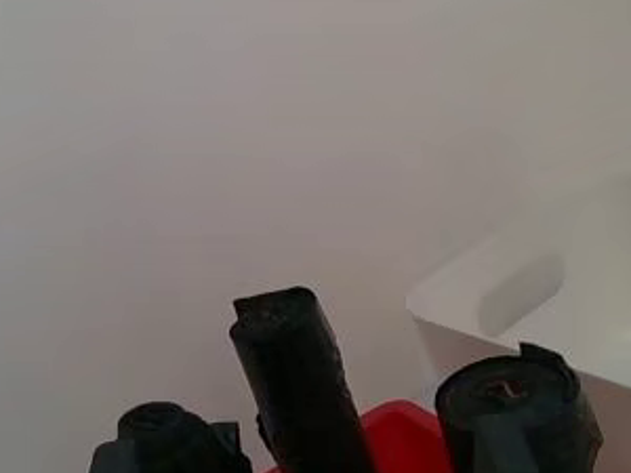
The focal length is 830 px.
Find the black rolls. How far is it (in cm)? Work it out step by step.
Position in the image: (312, 450)
Edge pixels: (277, 463), (364, 434)
Size in pixels = √((364 − 277)² + (463 − 434)²) = 92 px
True size ≈ 4.4 cm
Depth = focal length × true size ÷ size in pixels = 830 × 4.4 ÷ 92 = 39.7 cm
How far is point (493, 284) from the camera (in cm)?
50.1
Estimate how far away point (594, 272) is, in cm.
54.4
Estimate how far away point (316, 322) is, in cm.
37.5
